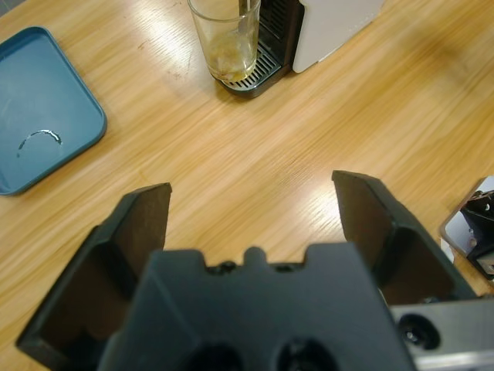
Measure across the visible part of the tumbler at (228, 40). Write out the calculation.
Actual size ≈ 6.4 cm
Edge pixels: (199, 40), (258, 40)
Size in pixels = 258 - 199 = 59 px
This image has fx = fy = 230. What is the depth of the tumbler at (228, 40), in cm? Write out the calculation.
Distance = focal length × actual size / size in pixels = 230 × 6.4 / 59 = 24.9 cm
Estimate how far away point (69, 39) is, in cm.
33.7
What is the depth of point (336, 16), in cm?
27.1
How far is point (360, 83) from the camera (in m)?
0.327
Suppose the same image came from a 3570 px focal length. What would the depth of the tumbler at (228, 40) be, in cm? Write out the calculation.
Distance = focal length × actual size / size in pixels = 3570 × 6.4 / 59 = 387.3 cm
